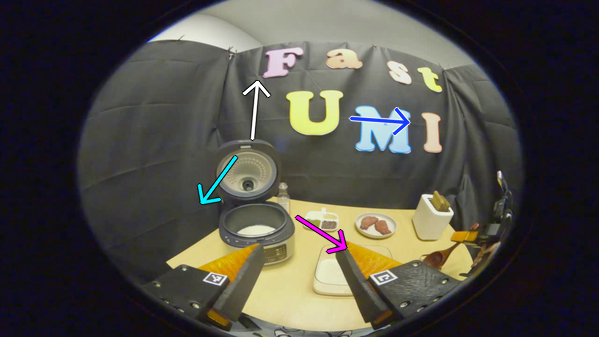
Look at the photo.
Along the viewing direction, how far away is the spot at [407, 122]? 742 mm.
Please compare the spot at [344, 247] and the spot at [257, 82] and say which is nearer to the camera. The spot at [344, 247].
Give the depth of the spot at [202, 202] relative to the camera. 865 mm.
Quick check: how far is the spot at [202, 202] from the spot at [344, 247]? 1047 mm.
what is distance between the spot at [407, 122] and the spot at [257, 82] 1093 mm.
